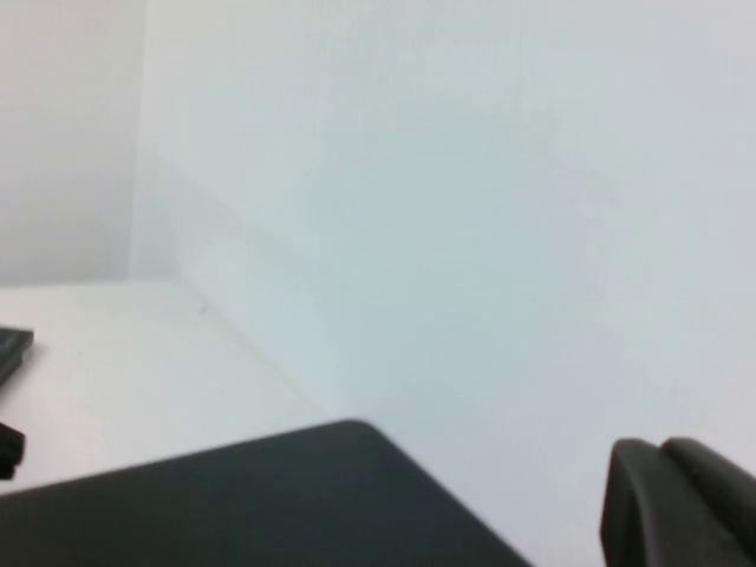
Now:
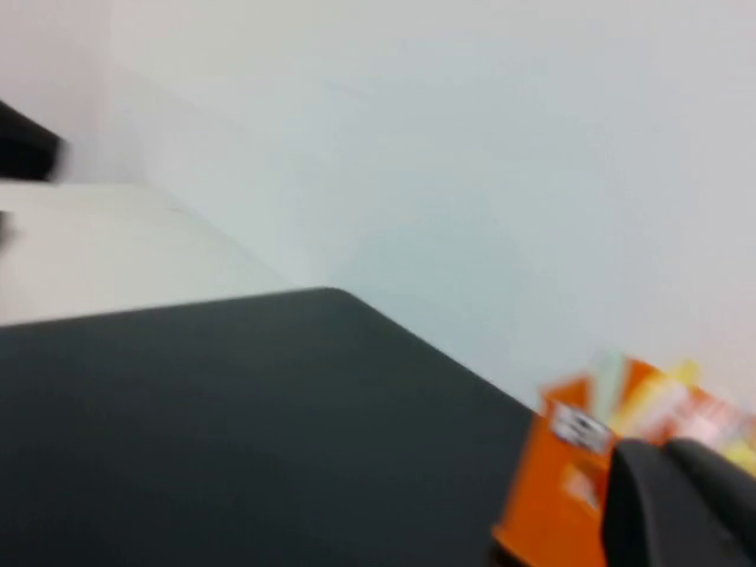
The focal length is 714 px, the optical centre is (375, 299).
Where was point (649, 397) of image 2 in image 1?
out of view
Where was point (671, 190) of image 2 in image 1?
[720, 397]
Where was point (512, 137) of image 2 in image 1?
[546, 313]
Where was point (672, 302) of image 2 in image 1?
hidden
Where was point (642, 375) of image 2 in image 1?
out of view
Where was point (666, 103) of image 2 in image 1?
[712, 303]
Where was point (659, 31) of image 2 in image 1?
[703, 227]
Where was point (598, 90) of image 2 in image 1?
[637, 278]
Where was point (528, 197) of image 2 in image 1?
[564, 378]
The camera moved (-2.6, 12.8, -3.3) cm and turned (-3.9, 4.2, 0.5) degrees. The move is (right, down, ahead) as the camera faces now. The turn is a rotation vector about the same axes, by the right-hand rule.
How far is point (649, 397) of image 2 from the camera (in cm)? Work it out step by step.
Match in image 1: out of view, so can't triangulate
Depth ≈ 49.2 cm
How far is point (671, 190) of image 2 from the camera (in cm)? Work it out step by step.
Match in image 1: (720, 397)
Lens distortion: small
With the camera's turn undone = (720, 397) rotated by (3.9, -4.2, -0.5) degrees = (656, 343)
Shift in y = 343 − 190 = 153 px
Pixels from centre = 343 − 299 = 44 px
Depth = (focal length × move down − pixels from centre × move ahead) ÷ shift = (714 × 12.8 − 44 × (-3.3)) ÷ 153 = (9139.2 − (-145.2)) ÷ 153 = 9284.4 ÷ 153 = 60.7 cm
